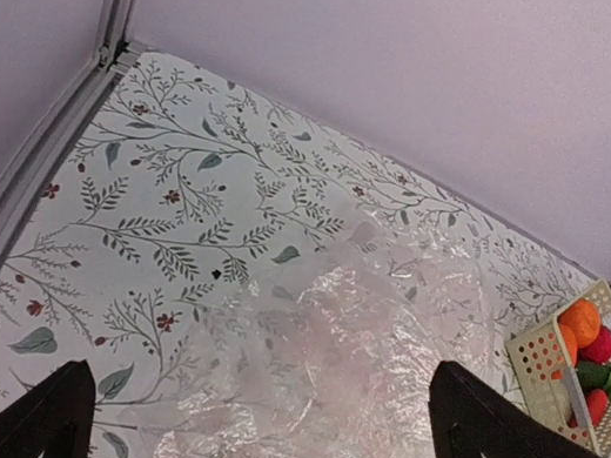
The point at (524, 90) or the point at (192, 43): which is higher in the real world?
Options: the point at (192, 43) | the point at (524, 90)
the point at (524, 90)
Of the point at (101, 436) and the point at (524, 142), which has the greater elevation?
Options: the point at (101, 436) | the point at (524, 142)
the point at (524, 142)
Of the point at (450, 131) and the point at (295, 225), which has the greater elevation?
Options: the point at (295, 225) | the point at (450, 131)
the point at (450, 131)
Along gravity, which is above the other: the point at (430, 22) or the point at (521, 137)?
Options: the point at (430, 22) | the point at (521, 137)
the point at (430, 22)
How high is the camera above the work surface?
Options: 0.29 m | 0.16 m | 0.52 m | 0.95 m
0.29 m
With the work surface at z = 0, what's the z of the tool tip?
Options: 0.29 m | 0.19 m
0.19 m
